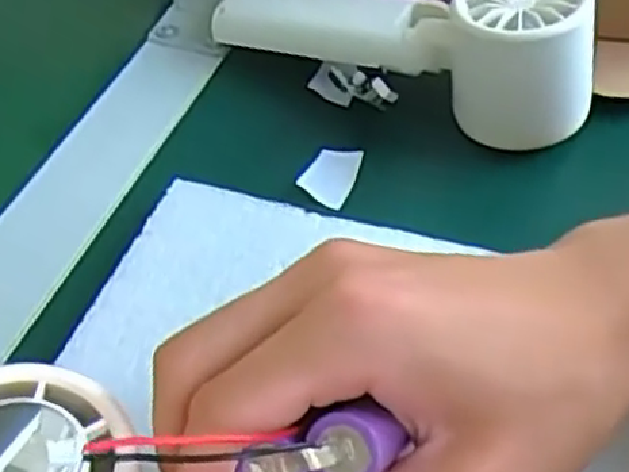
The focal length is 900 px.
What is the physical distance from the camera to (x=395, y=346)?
0.635ft

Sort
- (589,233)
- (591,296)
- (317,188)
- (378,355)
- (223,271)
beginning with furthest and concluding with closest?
(317,188) → (223,271) → (589,233) → (591,296) → (378,355)

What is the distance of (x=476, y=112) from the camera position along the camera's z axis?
366mm

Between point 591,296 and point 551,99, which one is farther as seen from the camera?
point 551,99

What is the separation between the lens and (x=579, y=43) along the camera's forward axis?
1.113 ft

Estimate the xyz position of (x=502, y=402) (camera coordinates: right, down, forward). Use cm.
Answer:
(4.2, 3.7, 19.8)

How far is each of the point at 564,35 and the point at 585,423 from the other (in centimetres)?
17.4

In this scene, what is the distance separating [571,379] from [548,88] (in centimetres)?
17.1

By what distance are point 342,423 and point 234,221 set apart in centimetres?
15.2

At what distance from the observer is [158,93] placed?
1.342 ft

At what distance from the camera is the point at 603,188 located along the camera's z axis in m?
0.378

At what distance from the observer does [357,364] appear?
0.635 feet

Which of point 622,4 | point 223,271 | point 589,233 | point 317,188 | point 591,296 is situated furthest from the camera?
point 622,4

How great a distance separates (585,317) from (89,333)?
0.166 metres

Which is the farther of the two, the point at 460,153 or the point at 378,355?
the point at 460,153

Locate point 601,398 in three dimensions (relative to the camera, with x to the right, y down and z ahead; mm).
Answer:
(68, 38, 211)

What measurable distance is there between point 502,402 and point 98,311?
0.532 feet

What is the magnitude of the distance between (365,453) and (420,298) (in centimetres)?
3.6

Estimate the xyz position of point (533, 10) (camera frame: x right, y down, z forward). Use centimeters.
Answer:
(8.3, -8.6, 34.5)

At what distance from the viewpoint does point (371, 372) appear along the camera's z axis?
0.637 ft

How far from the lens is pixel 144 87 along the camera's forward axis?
0.409m

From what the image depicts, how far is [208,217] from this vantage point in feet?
1.109

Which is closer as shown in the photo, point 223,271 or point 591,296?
point 591,296
